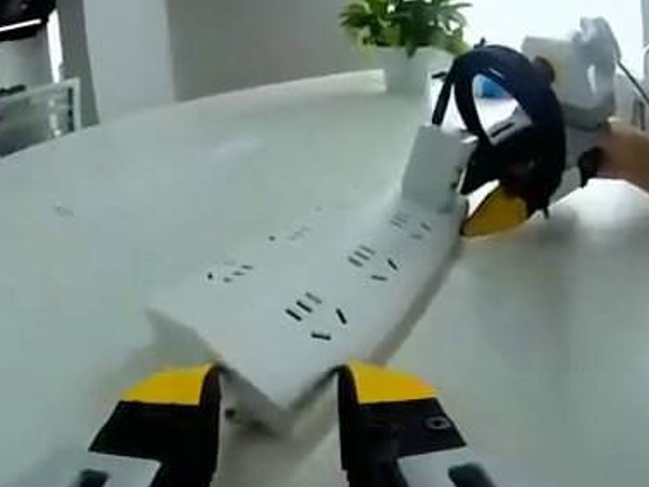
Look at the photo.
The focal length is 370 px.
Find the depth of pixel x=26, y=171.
18.0 inches

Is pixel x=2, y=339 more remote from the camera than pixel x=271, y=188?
no

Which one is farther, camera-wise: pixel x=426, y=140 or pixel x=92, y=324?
pixel x=426, y=140

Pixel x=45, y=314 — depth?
7.0 inches

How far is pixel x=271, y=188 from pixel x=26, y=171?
18.5 inches

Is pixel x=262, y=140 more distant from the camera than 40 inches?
no

